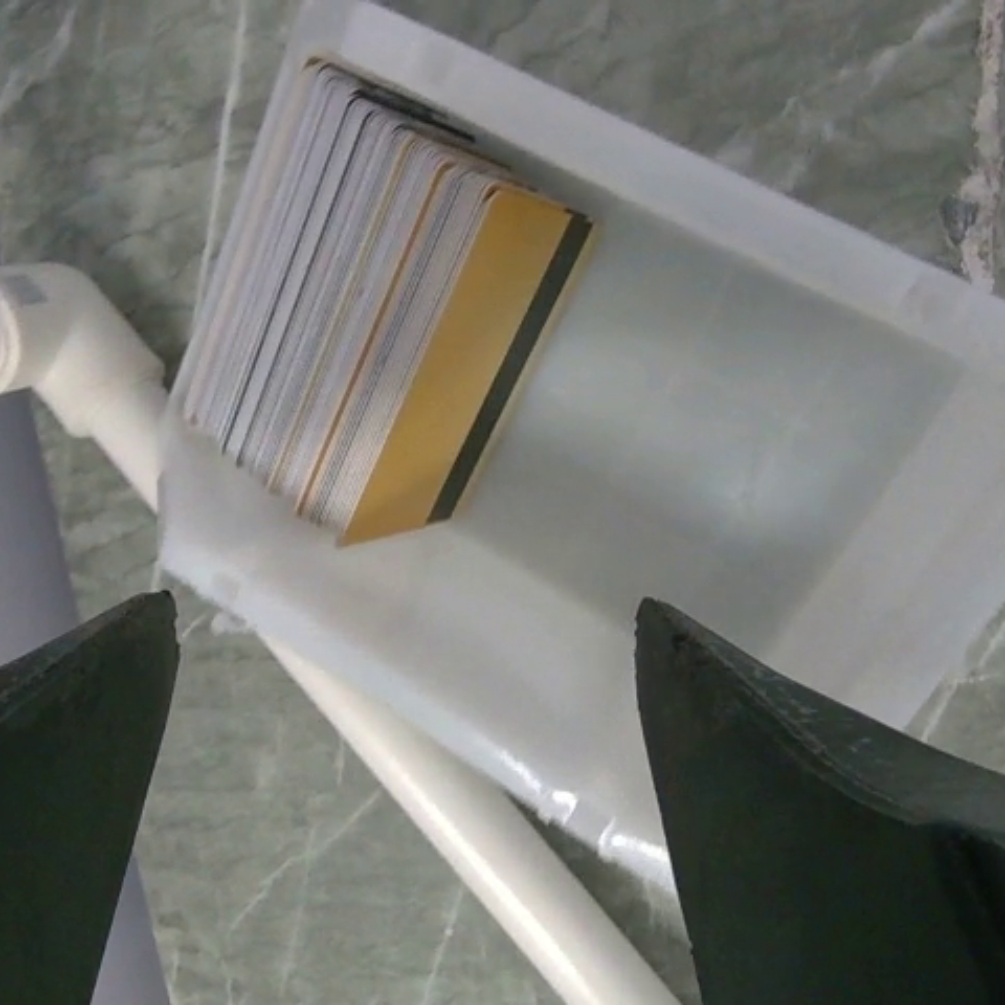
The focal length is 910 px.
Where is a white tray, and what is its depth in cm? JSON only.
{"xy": [809, 449], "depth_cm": 22.0}
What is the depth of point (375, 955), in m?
0.308
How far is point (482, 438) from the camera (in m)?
0.237
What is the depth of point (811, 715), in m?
0.094
